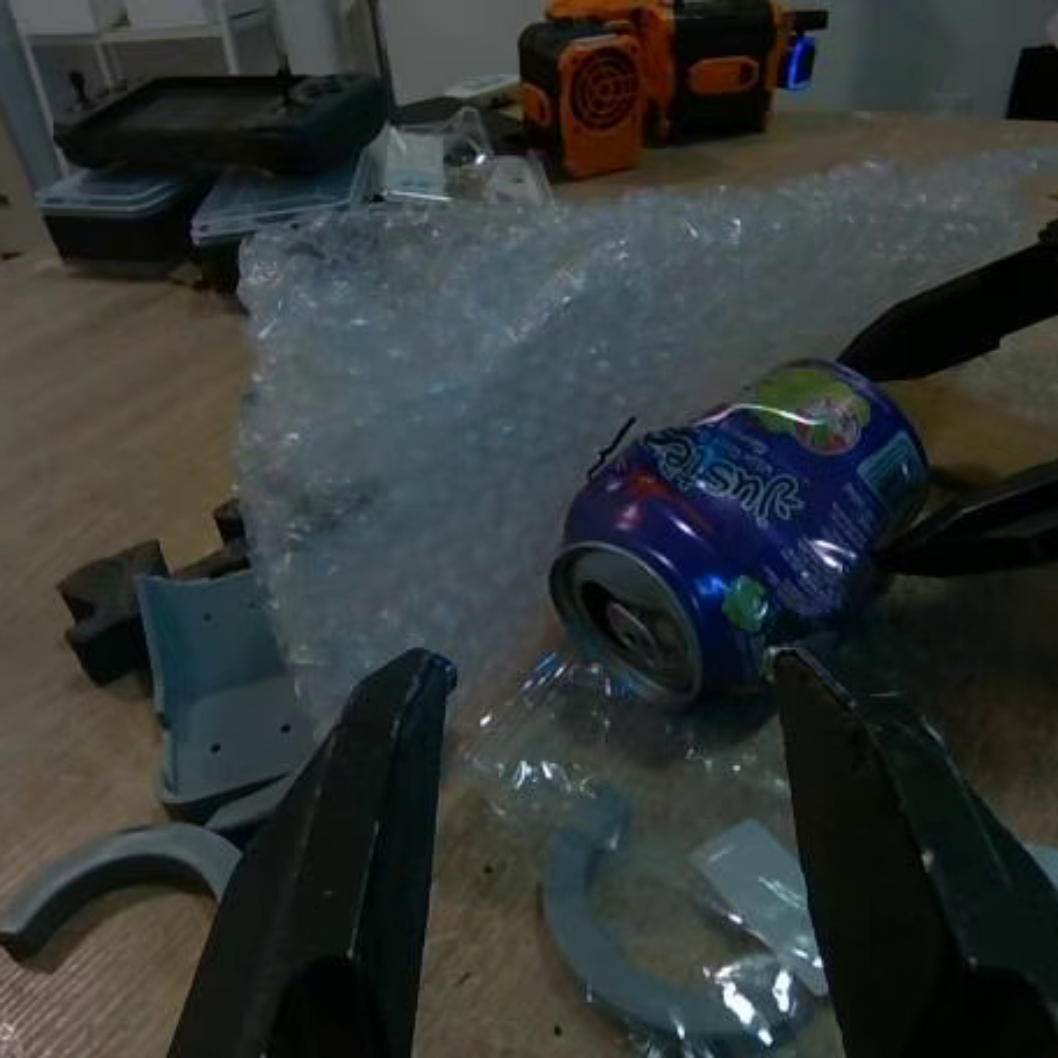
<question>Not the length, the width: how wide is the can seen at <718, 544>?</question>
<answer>6.6 centimeters</answer>
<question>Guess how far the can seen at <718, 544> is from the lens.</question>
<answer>23.1 centimeters</answer>
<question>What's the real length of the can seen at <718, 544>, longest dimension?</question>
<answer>10.9 centimeters</answer>
